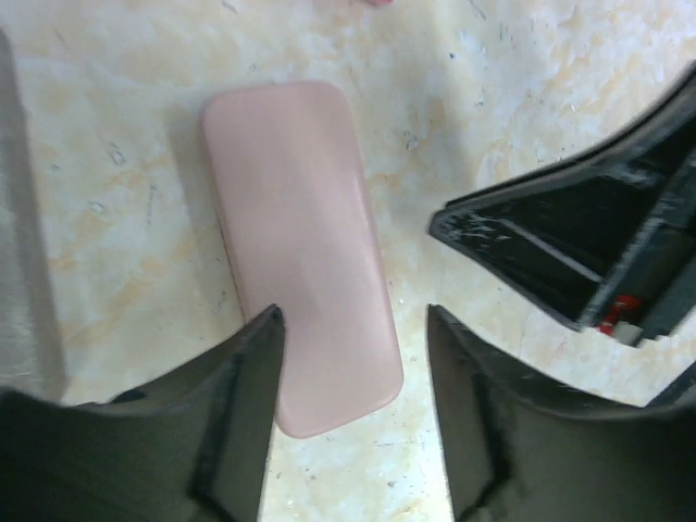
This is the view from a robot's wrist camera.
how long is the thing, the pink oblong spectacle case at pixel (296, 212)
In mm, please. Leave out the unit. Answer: 161
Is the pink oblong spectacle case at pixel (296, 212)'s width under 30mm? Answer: No.
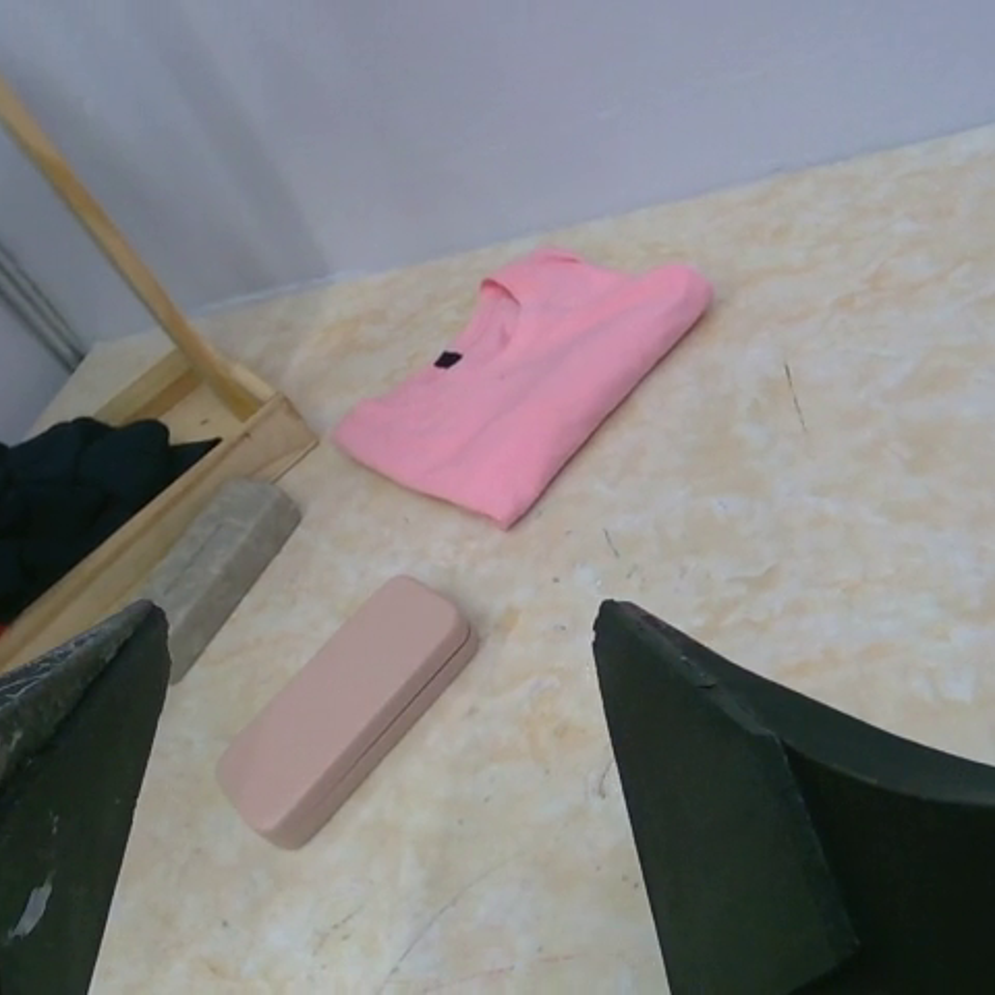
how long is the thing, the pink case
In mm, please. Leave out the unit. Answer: 160
